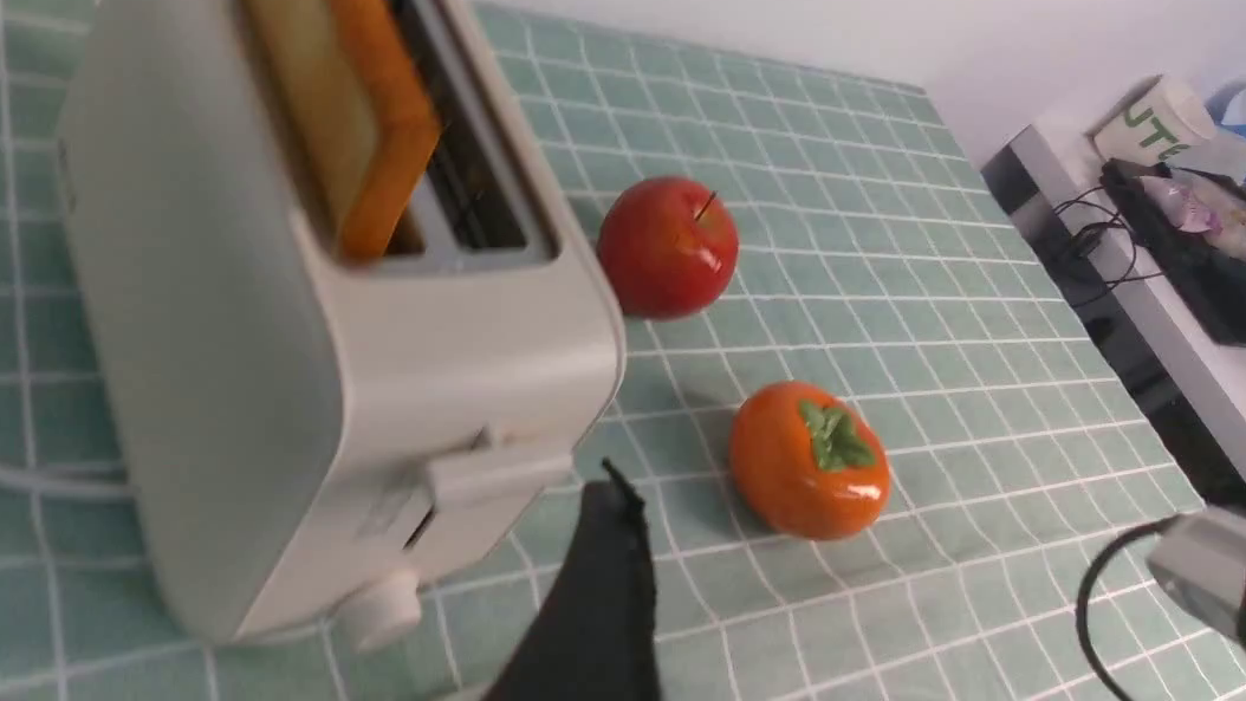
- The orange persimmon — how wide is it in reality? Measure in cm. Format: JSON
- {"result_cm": 8.9}
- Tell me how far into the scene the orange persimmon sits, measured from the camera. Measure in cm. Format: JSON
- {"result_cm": 54.5}
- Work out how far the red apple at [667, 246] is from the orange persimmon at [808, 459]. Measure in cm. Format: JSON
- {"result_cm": 13.4}
